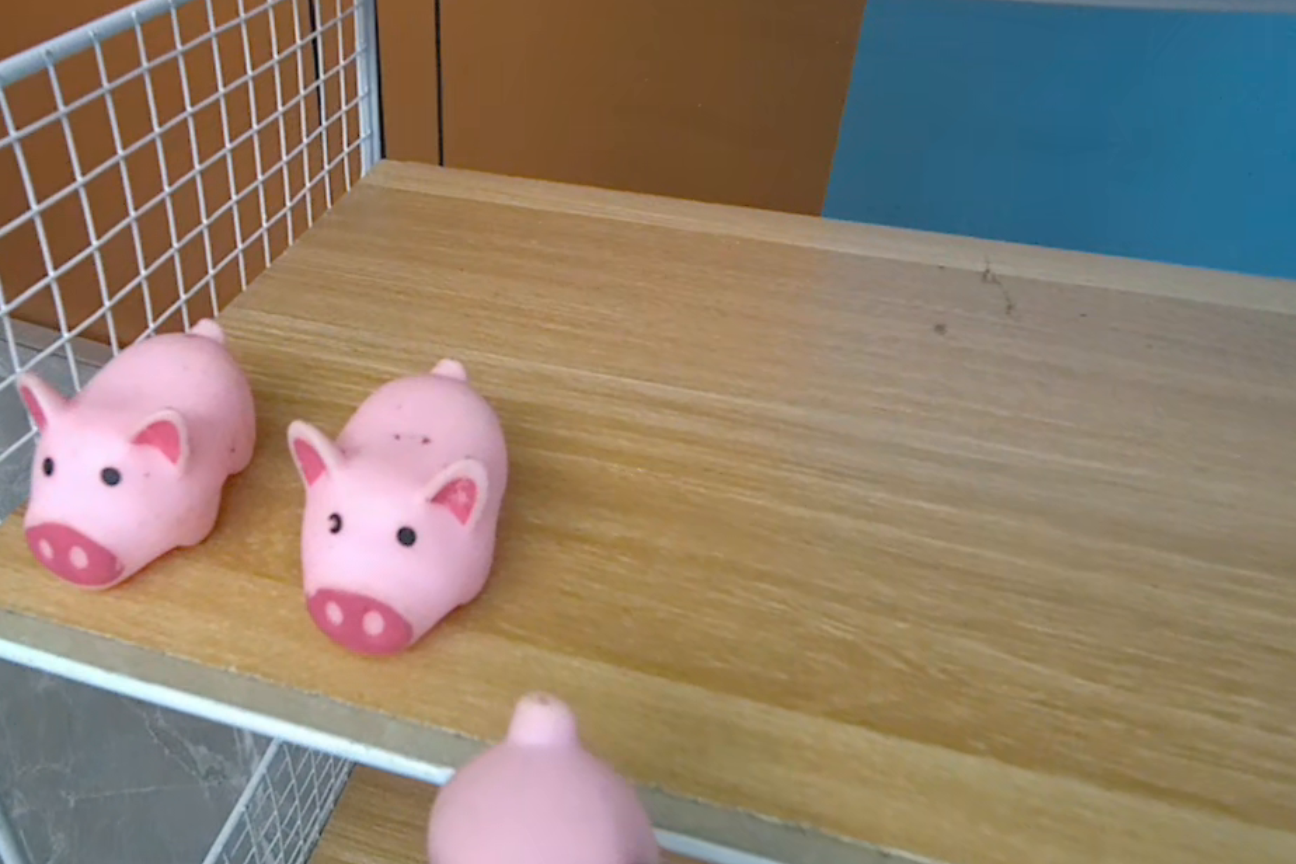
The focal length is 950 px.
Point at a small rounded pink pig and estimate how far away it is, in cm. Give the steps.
Location: (143, 446)
Edge pixels: (106, 363), (165, 552)
Size in pixels = √((165 − 106)² + (552 − 363)²) = 198 px
Physical size ≈ 3.4 cm
Distance = focal length × physical size ÷ size in pixels = 950 × 3.4 ÷ 198 = 16.3 cm
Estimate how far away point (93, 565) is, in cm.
15.5
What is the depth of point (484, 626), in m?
0.158
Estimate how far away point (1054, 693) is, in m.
0.148
